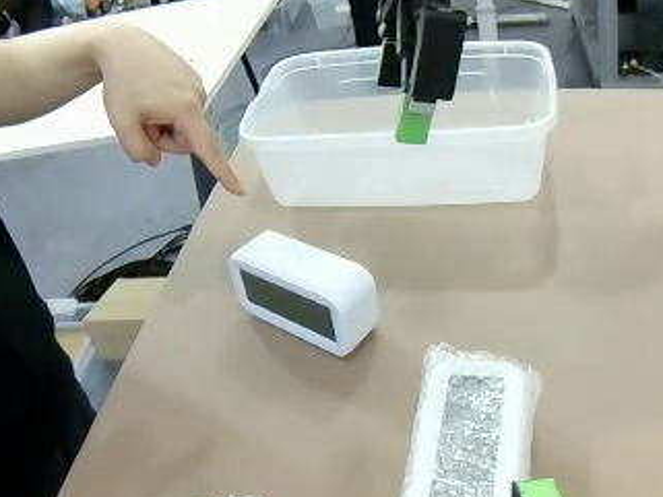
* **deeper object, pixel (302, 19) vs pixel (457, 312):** pixel (302, 19)
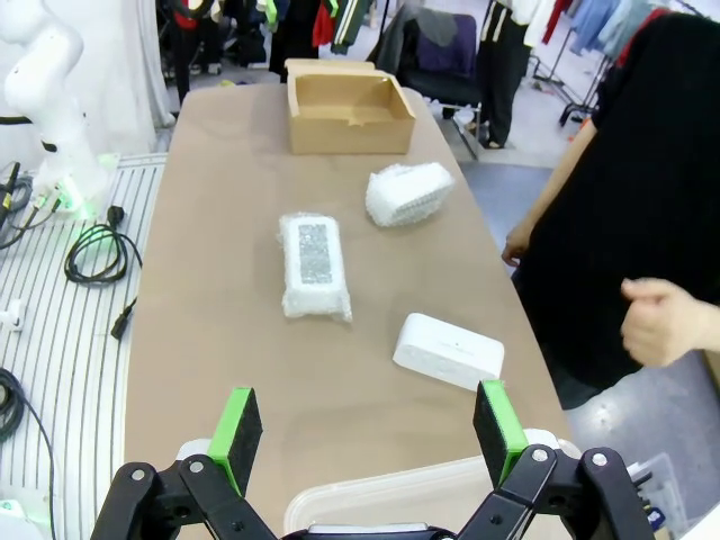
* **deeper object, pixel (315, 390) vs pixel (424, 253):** pixel (424, 253)
